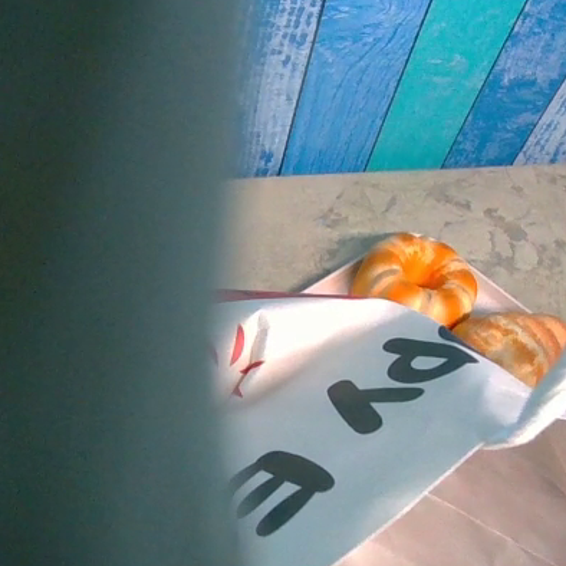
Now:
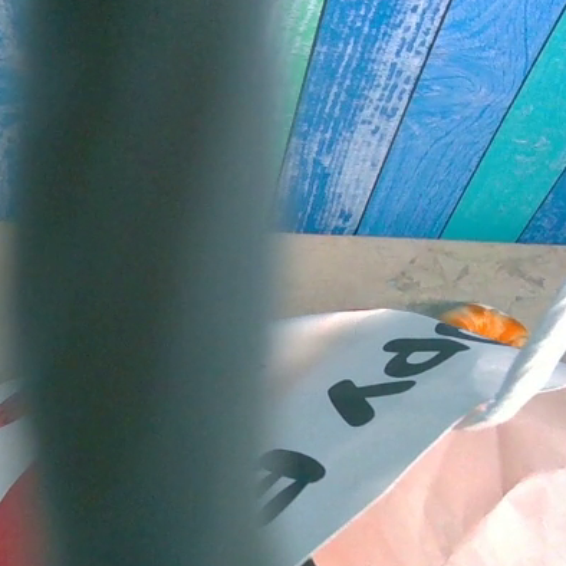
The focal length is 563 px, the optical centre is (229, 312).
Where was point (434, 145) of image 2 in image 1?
[349, 72]
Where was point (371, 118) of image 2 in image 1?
[280, 47]
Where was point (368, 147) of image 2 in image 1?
[281, 79]
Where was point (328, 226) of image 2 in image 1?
[250, 169]
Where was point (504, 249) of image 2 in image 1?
[430, 175]
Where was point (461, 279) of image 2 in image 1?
[390, 210]
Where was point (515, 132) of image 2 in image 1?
[429, 52]
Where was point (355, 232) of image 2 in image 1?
[279, 172]
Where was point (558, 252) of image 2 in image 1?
[482, 174]
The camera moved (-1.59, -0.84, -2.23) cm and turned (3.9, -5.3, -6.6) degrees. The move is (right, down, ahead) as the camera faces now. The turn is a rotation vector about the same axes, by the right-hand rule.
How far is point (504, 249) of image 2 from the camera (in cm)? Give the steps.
Match in image 1: (430, 175)
Lens distortion: small
Corrected for the turn = (430, 175) rotated by (-3.9, 5.3, 6.6) degrees = (501, 238)
Shift in y = 238 − 249 = -11 px
Pixels from centre = 238 − 312 = -74 px
Depth = (focal length × move down − pixels from centre × move ahead) ÷ shift = (563 × (-0.84) − (-74) × (-2.23)) ÷ (-11) = (-472.92 − 165.02) ÷ (-11) = -637.94 ÷ (-11) = 58.0 cm
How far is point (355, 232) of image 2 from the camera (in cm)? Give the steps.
Match in image 1: (279, 172)
Lens distortion: small
Corrected for the turn = (279, 172) rotated by (-3.9, 5.3, 6.6) degrees = (345, 220)
Shift in y = 220 − 232 = -12 px
Pixels from centre = 220 − 312 = -92 px
Depth = (focal length × move down − pixels from centre × move ahead) ÷ shift = (563 × (-0.84) − (-92) × (-2.23)) ÷ (-12) = (-472.92 − 205.16) ÷ (-12) = -678.08 ÷ (-12) = 56.5 cm
